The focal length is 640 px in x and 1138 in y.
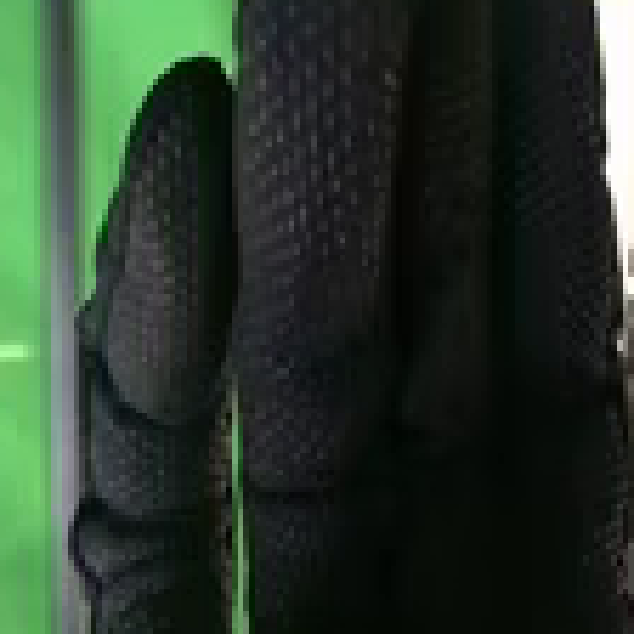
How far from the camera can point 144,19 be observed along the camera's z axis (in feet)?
3.610

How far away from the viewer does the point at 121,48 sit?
42.81 inches

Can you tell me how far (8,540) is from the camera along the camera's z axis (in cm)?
114.4

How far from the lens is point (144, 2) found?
3.595 feet

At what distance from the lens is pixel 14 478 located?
112.8 cm
